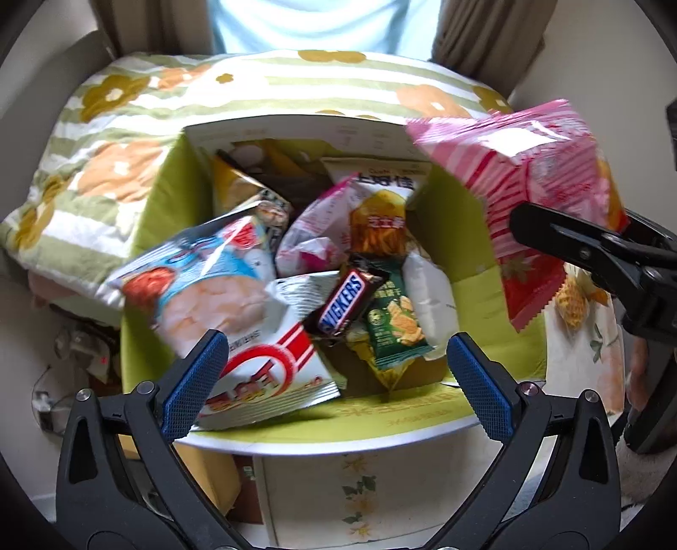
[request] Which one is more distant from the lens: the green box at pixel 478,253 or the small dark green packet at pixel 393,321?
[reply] The green box.
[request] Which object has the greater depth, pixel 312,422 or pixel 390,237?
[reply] Pixel 390,237.
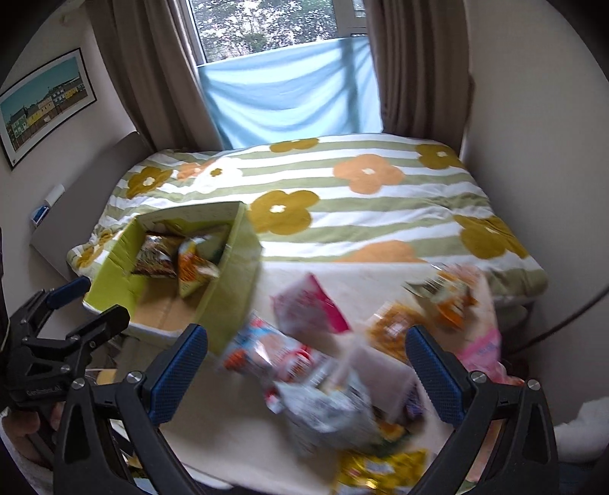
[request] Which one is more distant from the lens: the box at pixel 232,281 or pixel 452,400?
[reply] The box at pixel 232,281.
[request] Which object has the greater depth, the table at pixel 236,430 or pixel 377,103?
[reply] Pixel 377,103.
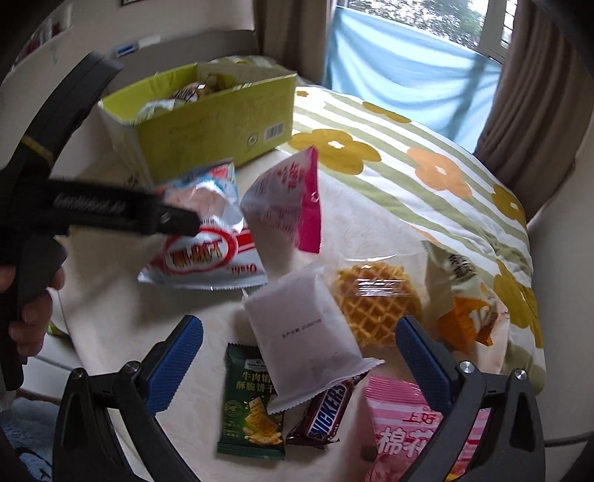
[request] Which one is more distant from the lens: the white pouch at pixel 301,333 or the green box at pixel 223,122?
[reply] The green box.
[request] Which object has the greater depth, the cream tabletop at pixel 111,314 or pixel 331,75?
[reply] Pixel 331,75.
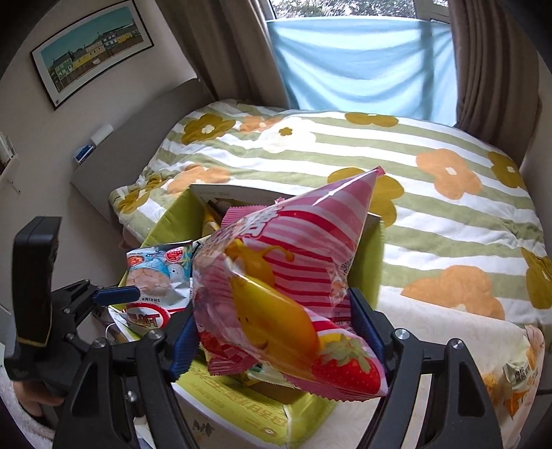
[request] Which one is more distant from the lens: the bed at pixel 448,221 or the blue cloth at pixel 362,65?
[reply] The blue cloth.
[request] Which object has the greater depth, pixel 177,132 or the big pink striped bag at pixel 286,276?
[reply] Pixel 177,132.
